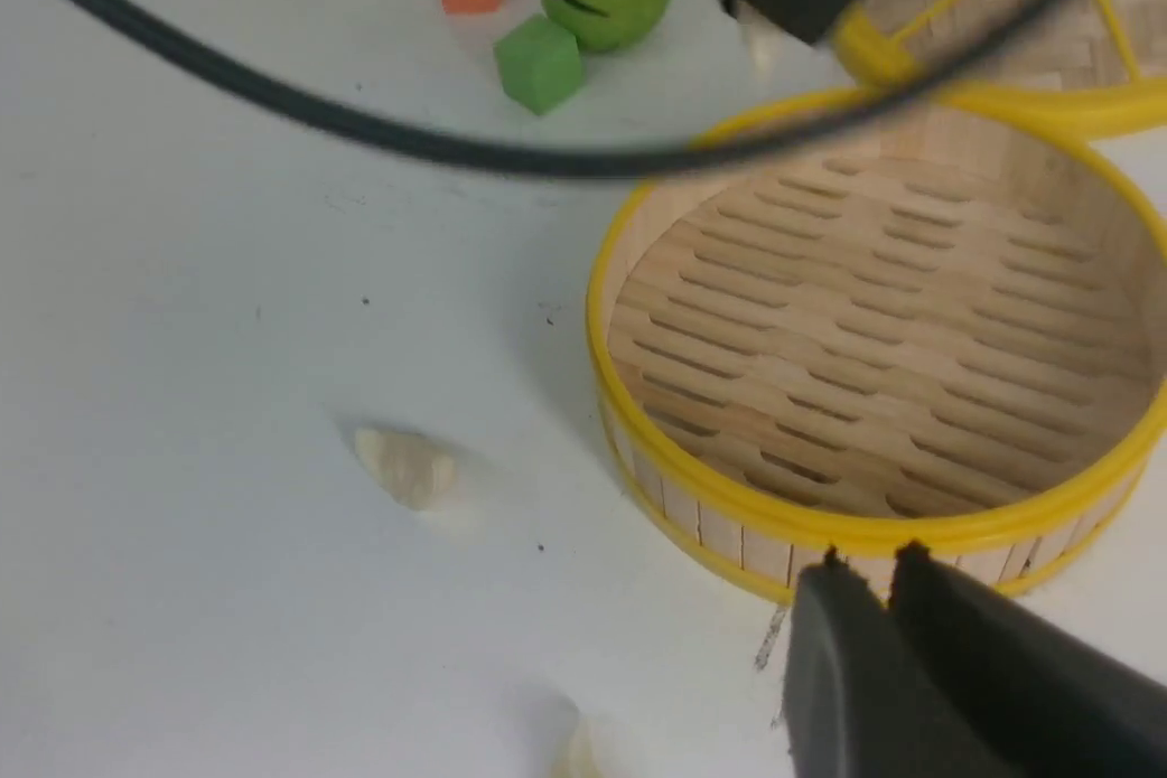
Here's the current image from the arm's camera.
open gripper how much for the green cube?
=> 4.9 centimetres.
